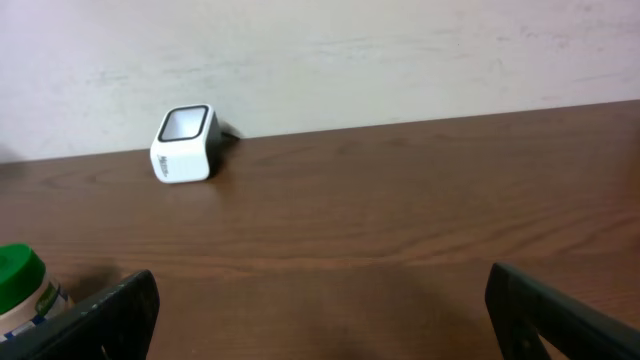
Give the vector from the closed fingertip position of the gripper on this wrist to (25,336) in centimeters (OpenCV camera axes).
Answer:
(-5.4, -0.6, -3.5)

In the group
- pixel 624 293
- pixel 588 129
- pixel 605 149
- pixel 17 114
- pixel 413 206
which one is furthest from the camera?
pixel 17 114

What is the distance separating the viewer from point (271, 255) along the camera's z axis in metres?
0.339

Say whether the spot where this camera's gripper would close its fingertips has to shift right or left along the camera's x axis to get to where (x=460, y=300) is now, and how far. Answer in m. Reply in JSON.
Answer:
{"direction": "right", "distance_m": 0.119}

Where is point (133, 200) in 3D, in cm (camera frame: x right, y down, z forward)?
(-26.8, 3.2, 47.0)

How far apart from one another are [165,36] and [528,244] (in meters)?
0.573

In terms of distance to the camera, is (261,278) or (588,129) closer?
(261,278)

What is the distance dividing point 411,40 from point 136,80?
46.6cm

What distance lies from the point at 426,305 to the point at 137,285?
9.48 inches

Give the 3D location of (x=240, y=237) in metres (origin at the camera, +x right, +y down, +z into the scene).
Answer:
(-0.087, 0.067, 0.370)

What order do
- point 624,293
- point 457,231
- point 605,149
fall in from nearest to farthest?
point 624,293
point 457,231
point 605,149

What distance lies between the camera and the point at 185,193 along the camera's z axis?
0.468 meters

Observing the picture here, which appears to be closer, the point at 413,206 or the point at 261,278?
the point at 261,278

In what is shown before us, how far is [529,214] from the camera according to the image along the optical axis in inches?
13.45

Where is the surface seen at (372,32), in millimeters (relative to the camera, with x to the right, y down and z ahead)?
(87, -228, 505)

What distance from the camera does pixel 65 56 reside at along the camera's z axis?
0.541 m

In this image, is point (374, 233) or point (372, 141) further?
point (372, 141)

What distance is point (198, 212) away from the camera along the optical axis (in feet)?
1.383

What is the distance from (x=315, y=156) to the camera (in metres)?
0.515

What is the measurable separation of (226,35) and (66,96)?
1.059ft

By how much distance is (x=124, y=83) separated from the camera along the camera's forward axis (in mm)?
561

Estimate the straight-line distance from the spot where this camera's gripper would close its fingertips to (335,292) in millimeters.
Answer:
206

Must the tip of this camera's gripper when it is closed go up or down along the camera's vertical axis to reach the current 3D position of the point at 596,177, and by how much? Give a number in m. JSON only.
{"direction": "up", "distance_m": 0.036}

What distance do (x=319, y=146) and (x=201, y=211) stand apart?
21.7cm

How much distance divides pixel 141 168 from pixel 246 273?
1.141 feet

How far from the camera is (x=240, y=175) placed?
491mm

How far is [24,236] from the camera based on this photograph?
42.5cm
